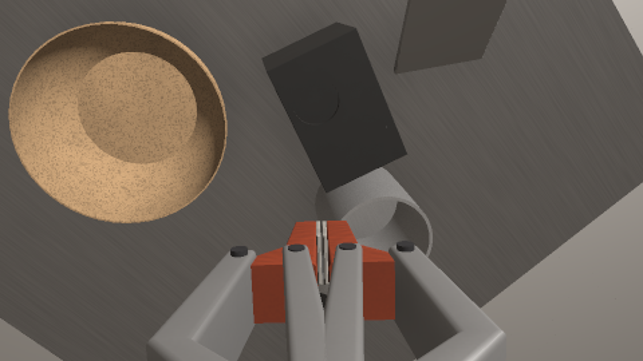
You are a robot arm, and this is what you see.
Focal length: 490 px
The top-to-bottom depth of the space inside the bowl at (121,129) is 6.5 centimeters.
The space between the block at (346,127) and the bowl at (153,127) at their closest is 3.9 centimeters.
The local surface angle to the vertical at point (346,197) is 0°.
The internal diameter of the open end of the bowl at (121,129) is 15.4 centimeters.
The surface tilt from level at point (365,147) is 0°.
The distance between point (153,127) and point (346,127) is 17.7 centimeters.
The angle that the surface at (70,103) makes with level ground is 43°.
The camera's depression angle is 67°.
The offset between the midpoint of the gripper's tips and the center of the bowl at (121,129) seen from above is 11.7 centimeters.
